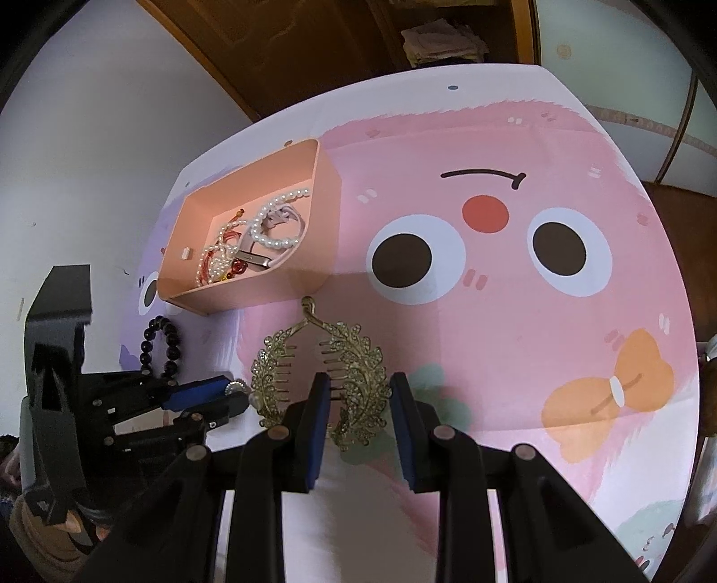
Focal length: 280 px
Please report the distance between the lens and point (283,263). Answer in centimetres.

Roughly 15.8 centimetres.

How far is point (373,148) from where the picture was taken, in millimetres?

Roughly 230 millimetres.

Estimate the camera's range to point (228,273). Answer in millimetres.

Roughly 228 millimetres.

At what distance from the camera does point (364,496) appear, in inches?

Roughly 5.5 inches.

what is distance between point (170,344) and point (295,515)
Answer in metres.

Roughly 0.205 metres.

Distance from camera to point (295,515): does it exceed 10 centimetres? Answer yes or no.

Yes.

